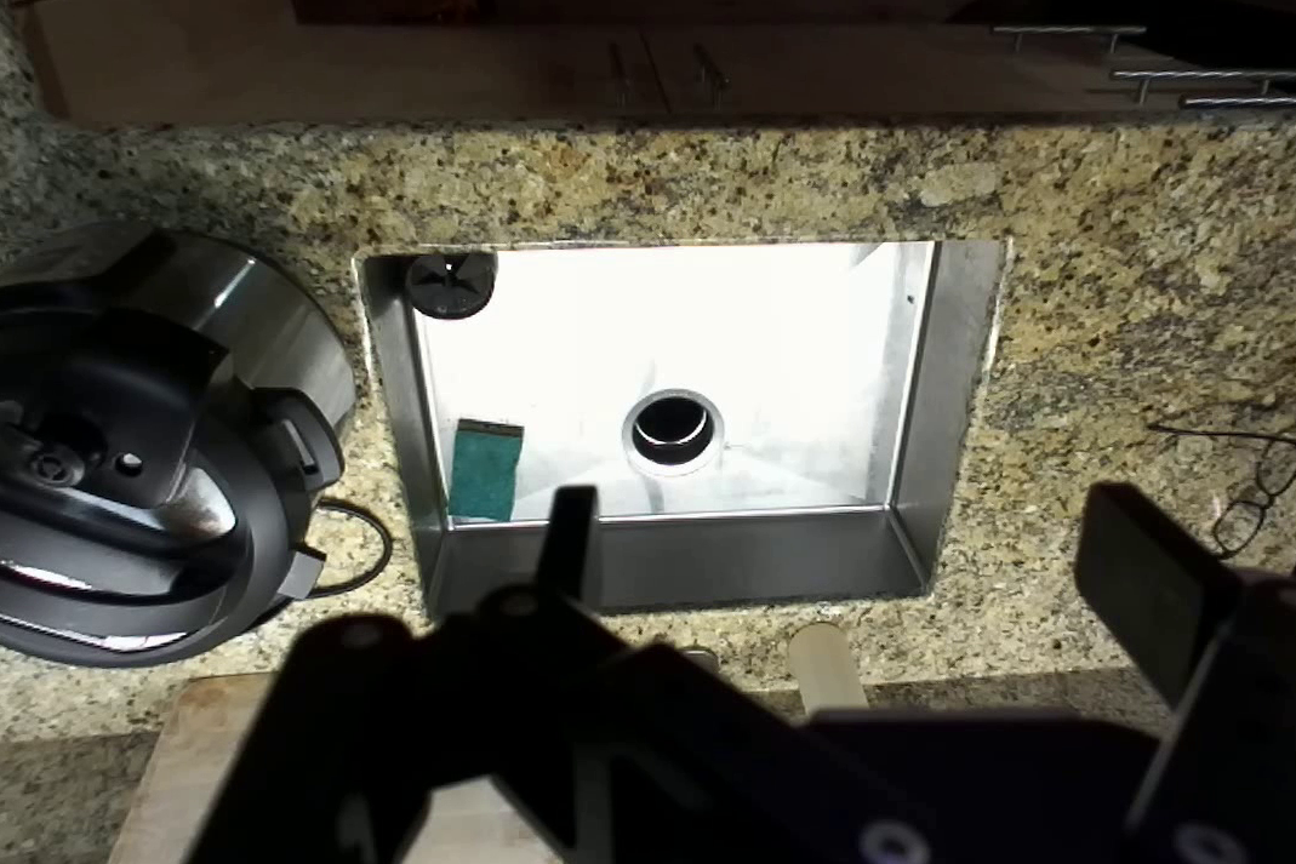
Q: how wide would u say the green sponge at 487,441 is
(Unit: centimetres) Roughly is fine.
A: around 6 centimetres
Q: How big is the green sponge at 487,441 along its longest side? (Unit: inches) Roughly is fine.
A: around 4 inches
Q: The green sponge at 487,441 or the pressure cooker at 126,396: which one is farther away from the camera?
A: the green sponge
